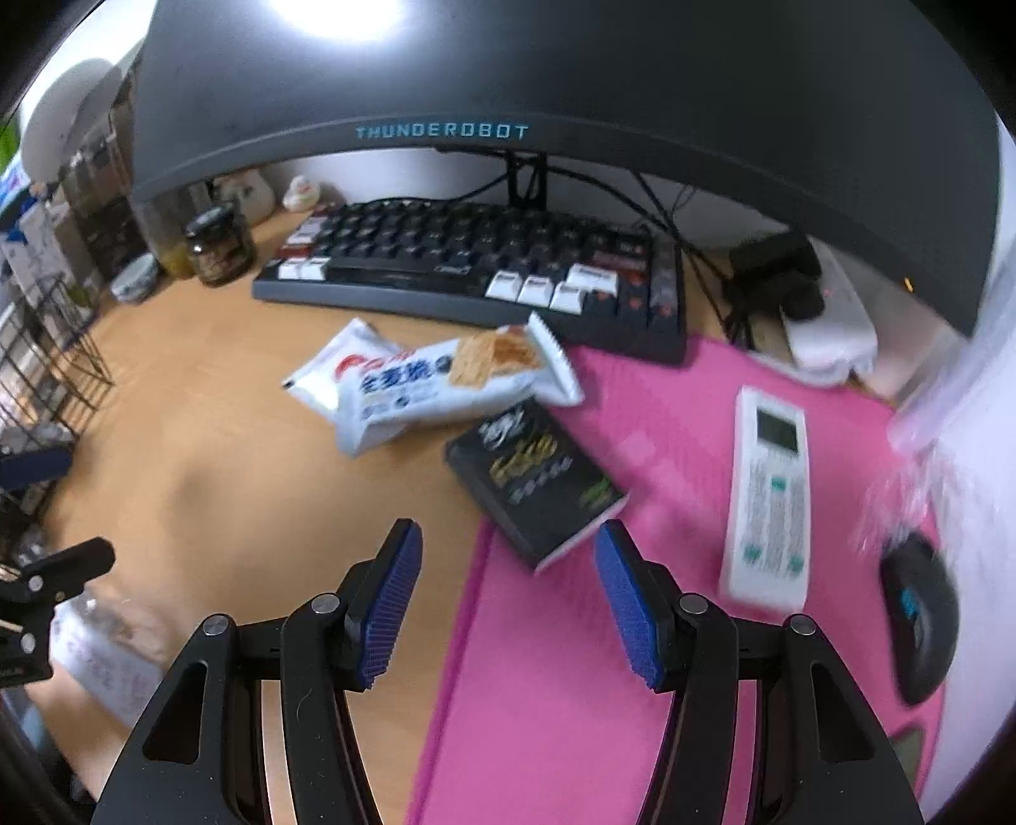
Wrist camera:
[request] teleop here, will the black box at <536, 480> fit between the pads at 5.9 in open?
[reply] yes
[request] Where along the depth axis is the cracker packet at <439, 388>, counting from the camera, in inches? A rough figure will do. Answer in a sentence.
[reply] The cracker packet at <439, 388> sits about 7 in away.
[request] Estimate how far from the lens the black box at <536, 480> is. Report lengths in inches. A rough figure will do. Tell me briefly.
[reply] 6 in, roughly.
